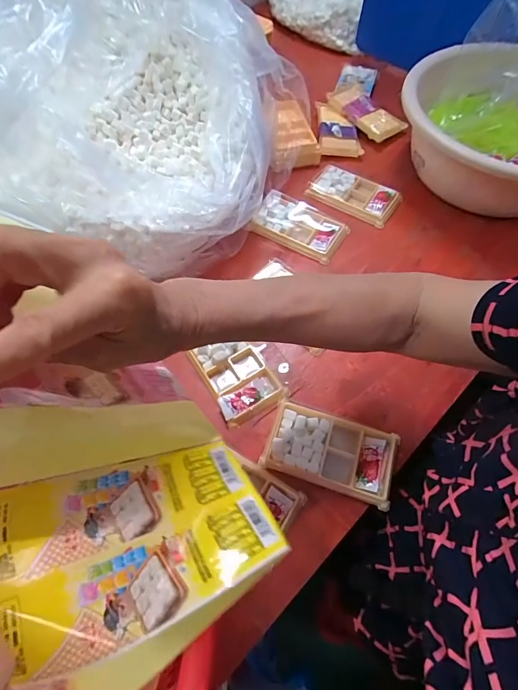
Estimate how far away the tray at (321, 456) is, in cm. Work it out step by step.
Edge pixels: (272, 429), (392, 473)
Physical size ≈ 13.9 cm
Apparent size = √((392 − 272)² + (473 − 429)²) = 128 px
Focal length ≈ 370 px
Distance = focal length × physical size ÷ apparent size = 370 × 13.9 ÷ 128 = 40.2 cm
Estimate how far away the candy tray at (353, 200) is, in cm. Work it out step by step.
Edge pixels: (315, 177), (393, 212)
Physical size ≈ 13.9 cm
Apparent size = √((393 − 315)² + (212 − 177)²) = 85 px
Distance = focal length × physical size ÷ apparent size = 370 × 13.9 ÷ 85 = 60.5 cm
